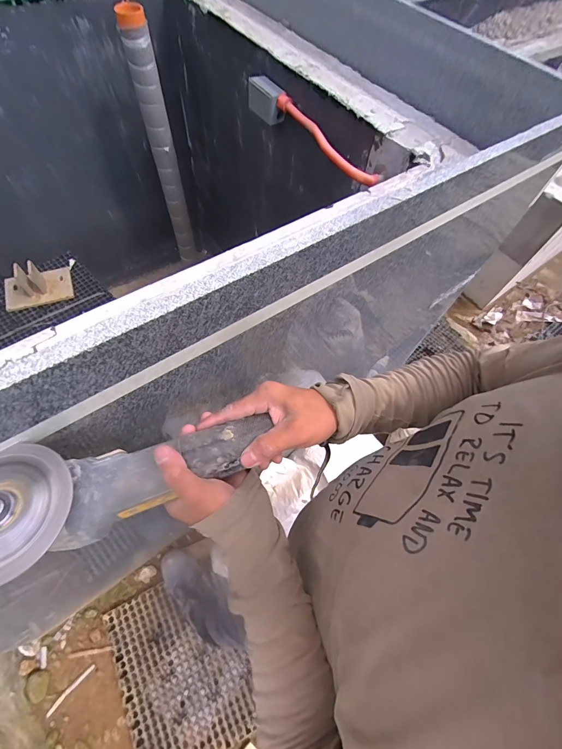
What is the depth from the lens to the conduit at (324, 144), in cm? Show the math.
Opposite edges: (276, 100), (376, 185)
Actual span across the view: about 32.6 cm
Span in the image = sqrt((376 - 276)^2 + (185 - 100)^2) = 131 px
Focal length: about 320 px
Depth = focal length * actual span / span in the image = 320 * 32.6 / 131 = 79.6 cm
